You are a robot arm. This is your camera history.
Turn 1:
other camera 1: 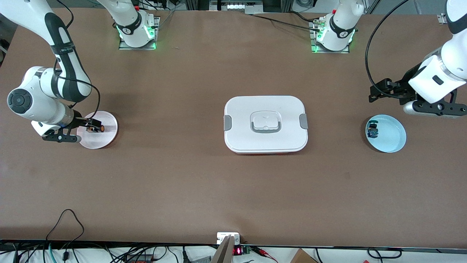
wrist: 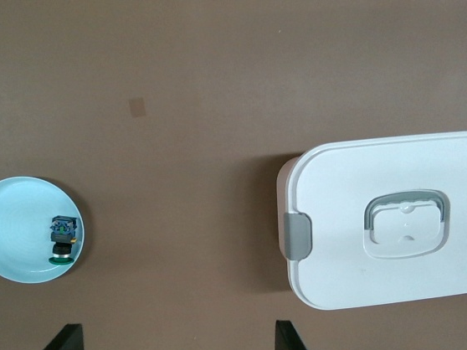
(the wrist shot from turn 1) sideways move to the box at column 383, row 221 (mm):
right by 255
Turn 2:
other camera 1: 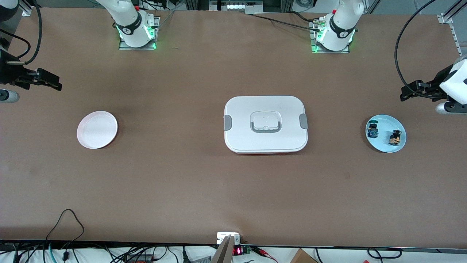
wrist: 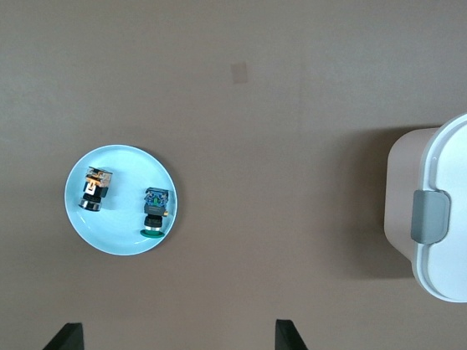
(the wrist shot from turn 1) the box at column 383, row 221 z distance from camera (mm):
434
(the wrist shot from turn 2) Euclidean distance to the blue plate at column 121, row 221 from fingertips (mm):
403
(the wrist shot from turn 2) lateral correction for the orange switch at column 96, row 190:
left
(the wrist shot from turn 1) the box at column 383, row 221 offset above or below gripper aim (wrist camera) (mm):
up by 15
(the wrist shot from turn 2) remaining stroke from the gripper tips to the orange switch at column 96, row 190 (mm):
342
